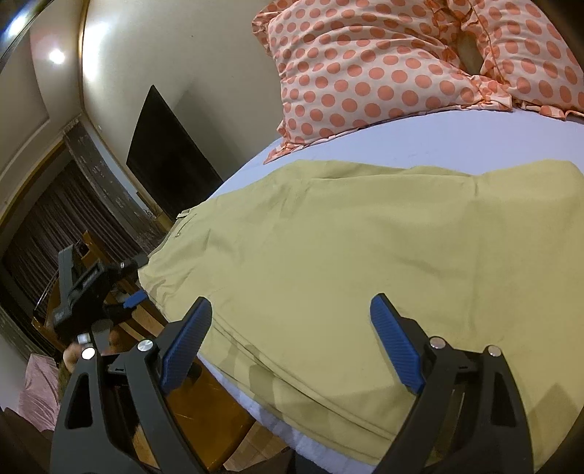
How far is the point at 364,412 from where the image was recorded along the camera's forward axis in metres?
0.079

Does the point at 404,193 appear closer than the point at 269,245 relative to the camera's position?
Yes

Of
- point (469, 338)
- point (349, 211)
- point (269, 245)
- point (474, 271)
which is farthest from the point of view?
point (269, 245)

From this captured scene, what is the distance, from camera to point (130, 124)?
1234 millimetres

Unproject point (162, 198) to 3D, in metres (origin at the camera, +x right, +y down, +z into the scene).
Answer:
(-0.925, -0.280, 1.414)

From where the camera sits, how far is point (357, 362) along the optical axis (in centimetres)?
10.2

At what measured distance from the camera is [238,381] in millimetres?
128

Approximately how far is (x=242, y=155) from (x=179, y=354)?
38.34 inches

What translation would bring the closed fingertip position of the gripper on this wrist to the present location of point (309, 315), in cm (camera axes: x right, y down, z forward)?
(1.1, 1.5, 1.4)

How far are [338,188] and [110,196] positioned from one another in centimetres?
297.6

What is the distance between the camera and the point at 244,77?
0.620m

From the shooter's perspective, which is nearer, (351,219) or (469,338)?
(469,338)

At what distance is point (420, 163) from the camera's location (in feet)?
0.666

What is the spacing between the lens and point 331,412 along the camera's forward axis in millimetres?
88

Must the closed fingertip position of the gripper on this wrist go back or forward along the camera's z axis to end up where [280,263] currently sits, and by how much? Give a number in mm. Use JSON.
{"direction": "forward", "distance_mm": 68}

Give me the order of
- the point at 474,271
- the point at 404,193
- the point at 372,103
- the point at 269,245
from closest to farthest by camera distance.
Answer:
the point at 474,271
the point at 404,193
the point at 269,245
the point at 372,103

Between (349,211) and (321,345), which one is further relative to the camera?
(349,211)

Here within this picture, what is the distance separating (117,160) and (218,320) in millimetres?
2832

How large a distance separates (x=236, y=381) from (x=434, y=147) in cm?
29.9

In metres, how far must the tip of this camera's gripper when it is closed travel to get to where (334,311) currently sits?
0.029

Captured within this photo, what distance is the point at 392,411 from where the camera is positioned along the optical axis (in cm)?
7.2

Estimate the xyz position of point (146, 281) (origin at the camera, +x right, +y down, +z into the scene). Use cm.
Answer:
(-23.3, 7.1, 30.2)

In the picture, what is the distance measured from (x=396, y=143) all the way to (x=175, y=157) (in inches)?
37.96

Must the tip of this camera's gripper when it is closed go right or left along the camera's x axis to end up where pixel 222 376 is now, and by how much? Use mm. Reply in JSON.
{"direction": "left", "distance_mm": 52}

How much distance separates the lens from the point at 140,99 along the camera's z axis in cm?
95.2

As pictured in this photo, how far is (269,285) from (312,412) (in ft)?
0.359

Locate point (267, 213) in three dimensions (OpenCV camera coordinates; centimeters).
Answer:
(-2.9, -2.8, 26.9)
